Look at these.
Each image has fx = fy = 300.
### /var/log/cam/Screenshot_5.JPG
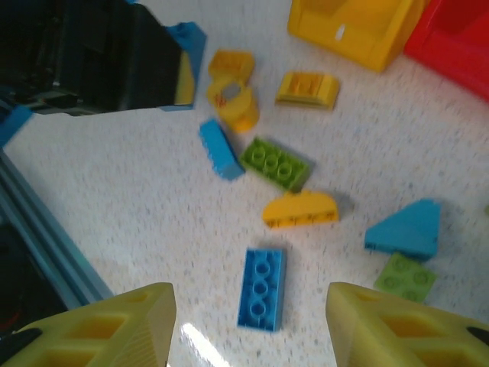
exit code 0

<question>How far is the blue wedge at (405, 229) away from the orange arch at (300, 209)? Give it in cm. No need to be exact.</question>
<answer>8 cm</answer>
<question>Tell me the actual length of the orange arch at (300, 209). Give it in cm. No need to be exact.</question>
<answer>6 cm</answer>
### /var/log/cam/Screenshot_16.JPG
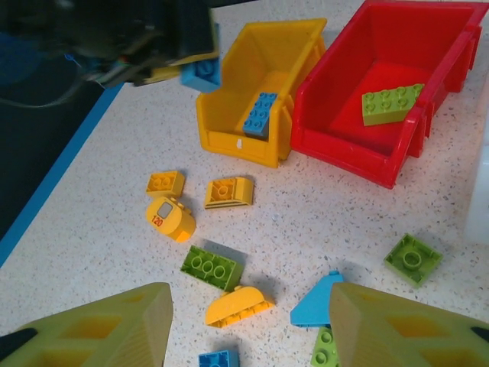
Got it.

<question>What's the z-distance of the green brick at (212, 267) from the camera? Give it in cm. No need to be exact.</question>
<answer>32 cm</answer>
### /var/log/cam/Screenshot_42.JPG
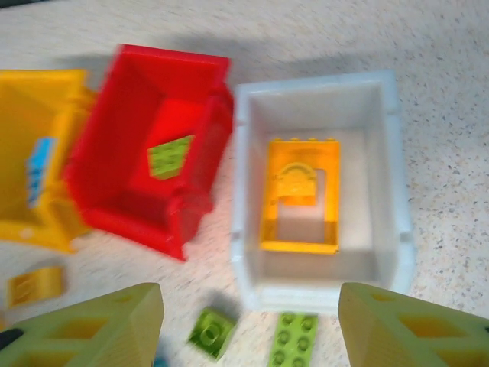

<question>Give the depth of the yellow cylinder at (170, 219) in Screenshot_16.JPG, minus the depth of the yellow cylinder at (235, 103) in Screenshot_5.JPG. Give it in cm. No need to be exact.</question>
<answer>5 cm</answer>
